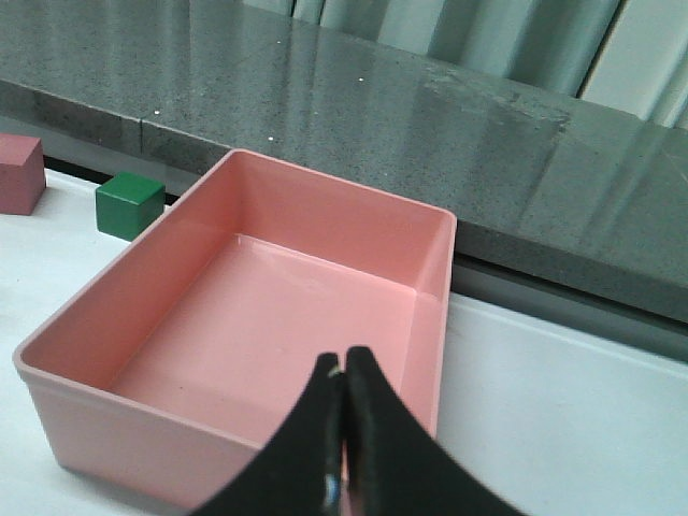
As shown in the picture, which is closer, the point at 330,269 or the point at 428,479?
the point at 428,479

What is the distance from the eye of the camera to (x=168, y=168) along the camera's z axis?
0.591m

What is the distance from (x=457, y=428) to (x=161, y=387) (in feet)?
0.790

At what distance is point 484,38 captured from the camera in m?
1.066

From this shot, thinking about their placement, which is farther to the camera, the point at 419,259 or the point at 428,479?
the point at 419,259

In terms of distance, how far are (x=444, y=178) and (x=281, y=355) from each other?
29.2 cm

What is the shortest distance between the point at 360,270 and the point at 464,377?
0.525 feet

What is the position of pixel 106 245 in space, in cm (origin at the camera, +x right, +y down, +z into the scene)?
(-23.6, 0.0, 53.7)

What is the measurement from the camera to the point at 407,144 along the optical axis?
682mm

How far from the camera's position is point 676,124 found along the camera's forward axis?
104.1 centimetres

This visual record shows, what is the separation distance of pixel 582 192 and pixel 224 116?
0.452m

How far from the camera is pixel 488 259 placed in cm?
56.0

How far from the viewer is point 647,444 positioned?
47.4 cm

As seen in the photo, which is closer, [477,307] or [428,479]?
[428,479]

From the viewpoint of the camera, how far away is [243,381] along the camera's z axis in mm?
427

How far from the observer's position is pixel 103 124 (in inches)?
22.51

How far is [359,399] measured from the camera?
91 millimetres

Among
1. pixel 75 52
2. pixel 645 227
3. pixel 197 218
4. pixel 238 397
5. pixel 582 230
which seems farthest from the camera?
pixel 75 52

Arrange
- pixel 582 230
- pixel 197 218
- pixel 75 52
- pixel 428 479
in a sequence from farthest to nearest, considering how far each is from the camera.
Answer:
pixel 75 52 → pixel 582 230 → pixel 197 218 → pixel 428 479

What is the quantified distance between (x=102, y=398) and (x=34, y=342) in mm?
58

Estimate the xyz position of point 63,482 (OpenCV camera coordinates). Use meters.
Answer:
(-0.177, 0.151, 0.341)

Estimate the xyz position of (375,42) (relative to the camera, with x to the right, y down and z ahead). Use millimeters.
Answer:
(72, -415, 1088)

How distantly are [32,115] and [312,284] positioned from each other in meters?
0.362
